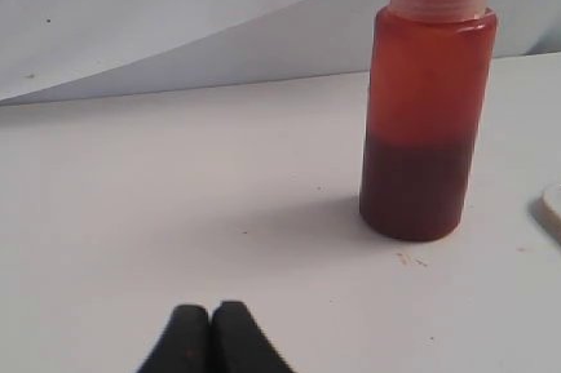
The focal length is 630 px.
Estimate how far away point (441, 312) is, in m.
0.392
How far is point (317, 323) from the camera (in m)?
0.391
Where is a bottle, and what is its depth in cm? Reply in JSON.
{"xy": [425, 118], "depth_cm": 40.6}
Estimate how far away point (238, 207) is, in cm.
50.5
